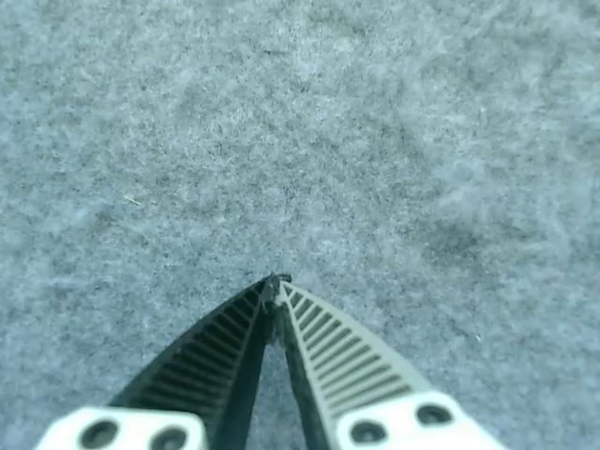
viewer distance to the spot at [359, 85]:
5.7in
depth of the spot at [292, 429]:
5.3in
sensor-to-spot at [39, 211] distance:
5.8in
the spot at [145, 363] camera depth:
5.5in
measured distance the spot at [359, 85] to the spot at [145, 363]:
4.6in
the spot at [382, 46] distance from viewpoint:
5.7in
